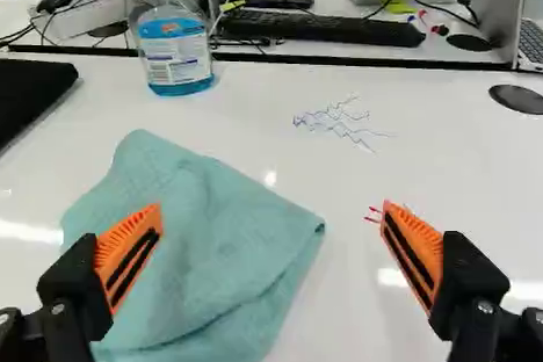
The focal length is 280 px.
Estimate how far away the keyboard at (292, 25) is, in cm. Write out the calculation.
Actual span ≈ 43.6 cm
Opposite edges: (222, 22), (422, 33)
Span in the image = √((422 - 222)² + (33 - 22)²) = 200 px
Distance = focal length · actual span / span in the image = 280 · 43.6 / 200 = 61.0 cm
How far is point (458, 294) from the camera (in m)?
0.110
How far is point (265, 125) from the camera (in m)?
0.409
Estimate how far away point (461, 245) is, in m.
0.125
